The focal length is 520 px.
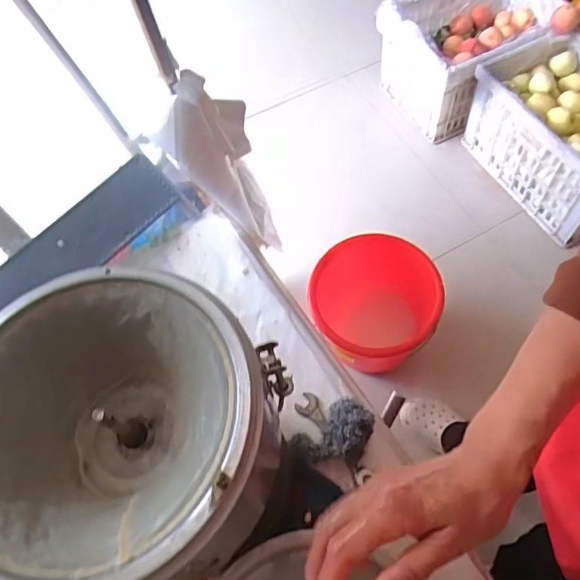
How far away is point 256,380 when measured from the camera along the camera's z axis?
1.319 ft

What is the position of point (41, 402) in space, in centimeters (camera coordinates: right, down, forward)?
(-20.4, 9.1, 45.4)

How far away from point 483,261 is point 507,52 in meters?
0.626

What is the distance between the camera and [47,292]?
1.418 ft

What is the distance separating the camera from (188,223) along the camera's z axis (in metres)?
0.974

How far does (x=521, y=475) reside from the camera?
0.341 meters

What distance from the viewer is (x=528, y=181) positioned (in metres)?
1.444

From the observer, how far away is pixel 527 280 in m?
1.419

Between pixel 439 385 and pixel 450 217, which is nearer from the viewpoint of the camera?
pixel 439 385

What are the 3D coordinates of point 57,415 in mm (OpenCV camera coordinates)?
(-194, 104, 462)

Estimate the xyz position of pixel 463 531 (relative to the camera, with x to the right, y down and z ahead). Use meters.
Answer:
(0.108, 0.148, 0.327)

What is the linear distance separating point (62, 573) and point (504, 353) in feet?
3.940

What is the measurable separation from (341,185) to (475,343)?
0.638 m

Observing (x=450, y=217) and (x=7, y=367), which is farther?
(x=450, y=217)

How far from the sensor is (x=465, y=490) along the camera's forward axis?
0.335 m

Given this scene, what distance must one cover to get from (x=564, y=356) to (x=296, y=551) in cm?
45.5

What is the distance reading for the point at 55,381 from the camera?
461 mm

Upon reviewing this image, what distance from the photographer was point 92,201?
89.6cm

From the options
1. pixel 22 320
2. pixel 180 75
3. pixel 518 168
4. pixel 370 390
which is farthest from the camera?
pixel 518 168

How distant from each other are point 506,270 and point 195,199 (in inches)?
36.23

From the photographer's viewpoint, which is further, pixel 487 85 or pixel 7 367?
pixel 487 85

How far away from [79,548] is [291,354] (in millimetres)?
511

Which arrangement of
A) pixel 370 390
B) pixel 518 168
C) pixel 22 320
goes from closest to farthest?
pixel 22 320, pixel 370 390, pixel 518 168
